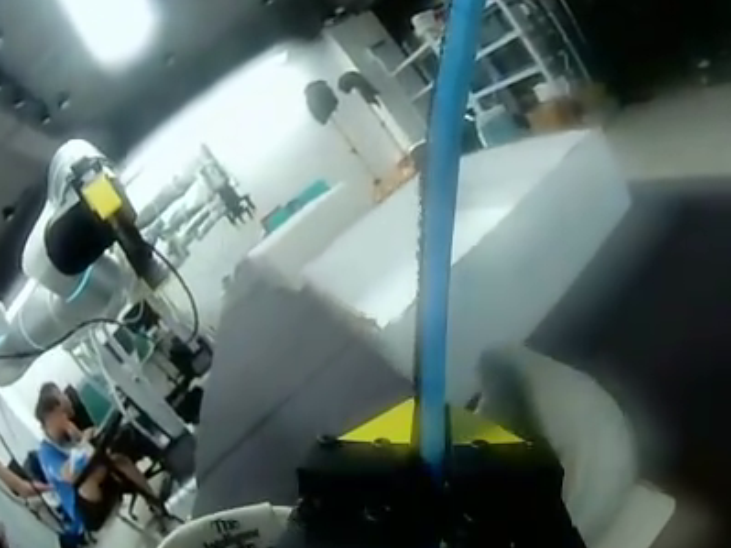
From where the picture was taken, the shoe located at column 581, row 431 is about 115 mm away.
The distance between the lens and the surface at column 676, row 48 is 2479 mm.
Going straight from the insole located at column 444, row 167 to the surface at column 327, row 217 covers 943 mm.
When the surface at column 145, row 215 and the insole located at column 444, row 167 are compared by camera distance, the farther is the surface at column 145, row 215.
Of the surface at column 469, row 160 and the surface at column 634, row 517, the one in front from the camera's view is the surface at column 634, row 517.
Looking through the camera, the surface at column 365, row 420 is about 361 mm away.
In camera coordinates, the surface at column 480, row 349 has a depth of 287 mm.
